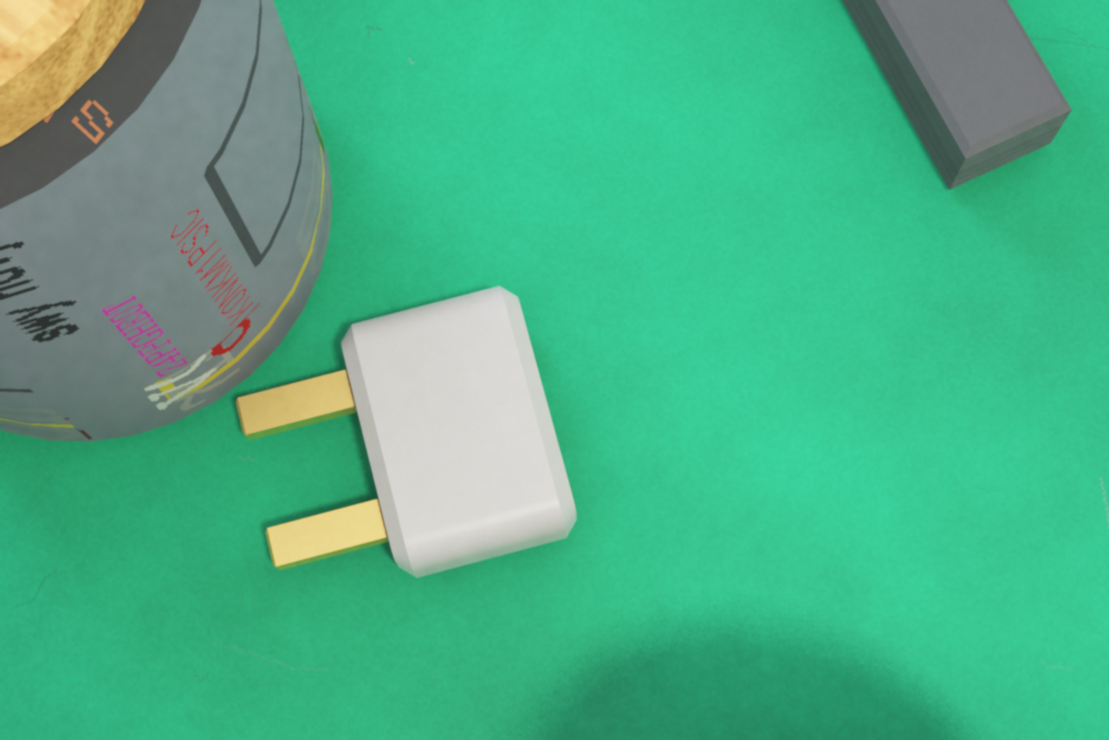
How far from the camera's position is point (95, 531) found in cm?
30.4

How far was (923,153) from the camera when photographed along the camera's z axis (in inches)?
12.53

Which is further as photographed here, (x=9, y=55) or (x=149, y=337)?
(x=149, y=337)

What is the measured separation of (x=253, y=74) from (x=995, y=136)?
12.5 centimetres

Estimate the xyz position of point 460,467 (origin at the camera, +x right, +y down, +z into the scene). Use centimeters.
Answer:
(-1.5, 1.5, 28.9)

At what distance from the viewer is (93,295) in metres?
0.24

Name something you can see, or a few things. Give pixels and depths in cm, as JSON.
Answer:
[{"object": "plug", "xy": [432, 438], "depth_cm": 29.0}]

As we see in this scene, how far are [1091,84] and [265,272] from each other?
147 mm

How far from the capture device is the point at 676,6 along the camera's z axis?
1.070ft

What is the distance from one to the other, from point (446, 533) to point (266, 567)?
0.03m

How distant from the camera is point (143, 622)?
0.983 feet

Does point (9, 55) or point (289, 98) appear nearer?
point (9, 55)

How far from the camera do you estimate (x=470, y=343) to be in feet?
0.96

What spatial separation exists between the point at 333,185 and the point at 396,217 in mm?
12

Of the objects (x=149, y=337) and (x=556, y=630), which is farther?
(x=556, y=630)

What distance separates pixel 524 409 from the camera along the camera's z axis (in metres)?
0.29

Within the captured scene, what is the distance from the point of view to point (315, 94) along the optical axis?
12.72 inches

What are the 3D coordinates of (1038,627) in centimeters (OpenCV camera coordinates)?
(7.7, 4.1, 29.7)
